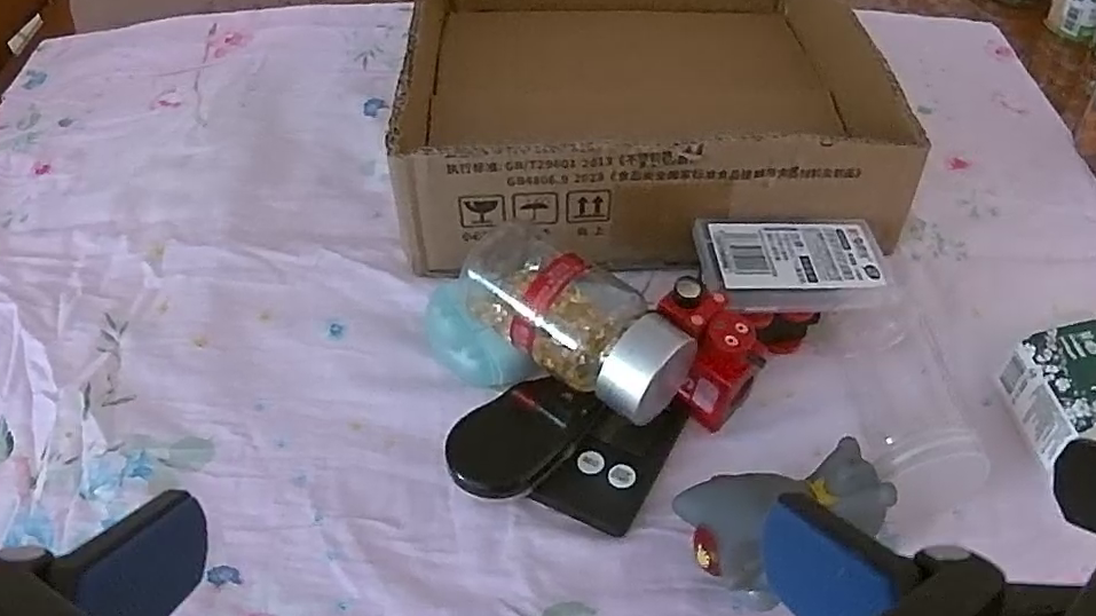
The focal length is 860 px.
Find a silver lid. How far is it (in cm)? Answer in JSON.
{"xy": [645, 368], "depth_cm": 30.1}
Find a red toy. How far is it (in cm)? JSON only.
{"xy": [734, 341], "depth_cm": 32.3}
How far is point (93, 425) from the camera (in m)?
0.356
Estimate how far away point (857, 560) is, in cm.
10.3
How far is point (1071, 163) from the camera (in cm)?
46.1
